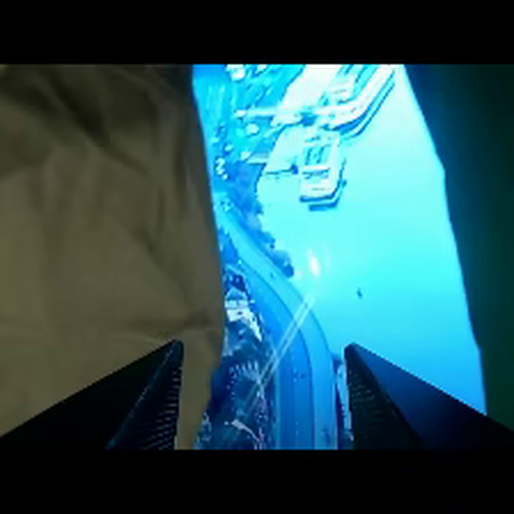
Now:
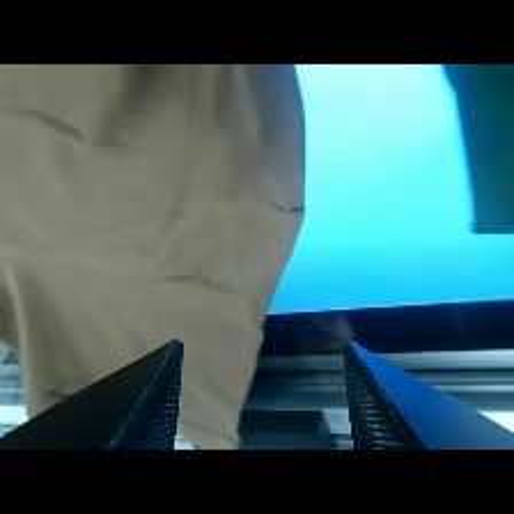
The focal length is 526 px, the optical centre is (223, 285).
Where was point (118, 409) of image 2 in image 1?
on the gripper
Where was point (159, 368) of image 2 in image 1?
on the gripper
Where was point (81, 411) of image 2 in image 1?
on the gripper
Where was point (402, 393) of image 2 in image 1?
on the gripper
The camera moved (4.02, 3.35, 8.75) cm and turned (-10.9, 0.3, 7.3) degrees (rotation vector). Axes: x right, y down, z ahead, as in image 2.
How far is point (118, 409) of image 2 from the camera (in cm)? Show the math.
Same point in image 1: it moves with the camera, so can't triangulate
Depth ≈ 12.1 cm
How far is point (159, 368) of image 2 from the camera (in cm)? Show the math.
Same point in image 1: it moves with the camera, so can't triangulate
Depth ≈ 14.5 cm
